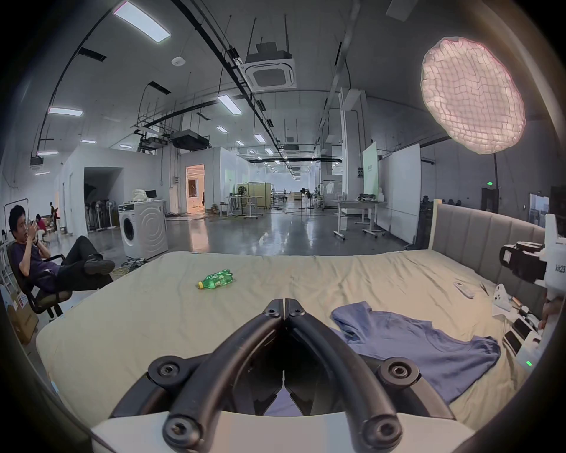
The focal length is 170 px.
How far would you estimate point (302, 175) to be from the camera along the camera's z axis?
694.3 centimetres

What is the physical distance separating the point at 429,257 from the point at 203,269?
140.2cm

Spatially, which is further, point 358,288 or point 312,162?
point 312,162

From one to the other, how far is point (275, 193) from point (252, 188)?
3.201ft

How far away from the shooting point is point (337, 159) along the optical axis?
664.3 cm

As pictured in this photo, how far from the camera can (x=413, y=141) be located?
5.58 m

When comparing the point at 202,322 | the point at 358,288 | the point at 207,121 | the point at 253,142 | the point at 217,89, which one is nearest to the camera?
the point at 202,322

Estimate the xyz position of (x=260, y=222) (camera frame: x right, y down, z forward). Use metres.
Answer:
(-0.657, -0.137, 4.886)

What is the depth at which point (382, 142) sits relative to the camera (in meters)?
5.89

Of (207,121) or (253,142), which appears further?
(253,142)

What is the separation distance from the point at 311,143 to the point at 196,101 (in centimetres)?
528.6

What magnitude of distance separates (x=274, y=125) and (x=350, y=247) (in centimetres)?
686.1

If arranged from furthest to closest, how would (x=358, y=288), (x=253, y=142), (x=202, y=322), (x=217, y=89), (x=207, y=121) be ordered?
(x=253, y=142) → (x=207, y=121) → (x=217, y=89) → (x=358, y=288) → (x=202, y=322)

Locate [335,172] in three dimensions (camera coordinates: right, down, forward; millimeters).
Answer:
(2238, -2343, 6800)

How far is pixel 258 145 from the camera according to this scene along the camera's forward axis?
7.29 metres

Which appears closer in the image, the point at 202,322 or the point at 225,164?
the point at 202,322

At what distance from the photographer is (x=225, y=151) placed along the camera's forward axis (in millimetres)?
6571

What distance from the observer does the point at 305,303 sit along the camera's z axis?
0.55 m

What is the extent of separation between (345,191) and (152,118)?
26.882ft

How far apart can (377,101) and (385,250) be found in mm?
6225

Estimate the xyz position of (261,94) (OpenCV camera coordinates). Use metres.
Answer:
(-0.834, -5.123, 5.157)

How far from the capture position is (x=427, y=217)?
213.3 cm

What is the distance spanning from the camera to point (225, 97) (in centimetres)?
322.5
